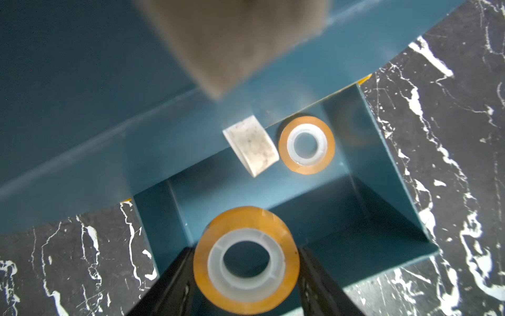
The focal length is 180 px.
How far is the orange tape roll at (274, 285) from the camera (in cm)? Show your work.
Physical size ≈ 5.0 cm
Edges: (202, 235), (293, 287)
Size in pixels = √((293 - 202)² + (287 - 235)²) = 105 px
Depth = focal length × physical size / size in pixels = 180 × 5.0 / 105 = 8.6 cm
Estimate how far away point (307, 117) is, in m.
0.17
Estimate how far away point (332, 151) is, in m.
0.17
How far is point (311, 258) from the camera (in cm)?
8.3
